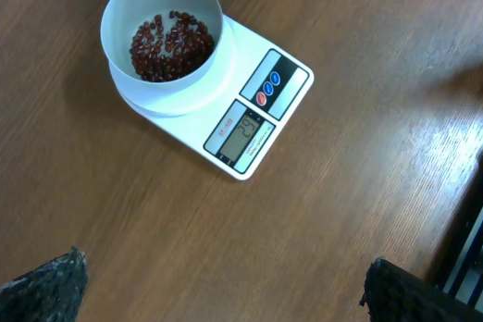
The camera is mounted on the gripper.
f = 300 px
Operator: how far forward must the claw go to be level with the scale near (225, 115)
Report lengths in centimetres. Digits only.
Robot: 25.6
Operator: I want to know how far the display near (247, 126) is from the camera. Report lengths in centimetres. Digits only.
Robot: 33.6
Operator: To get my fingers lined up with the display near (247, 126), which way and how far do I move sideways? Report lengths in centimetres. Digits only. Count right as positive.
Robot: 1.8
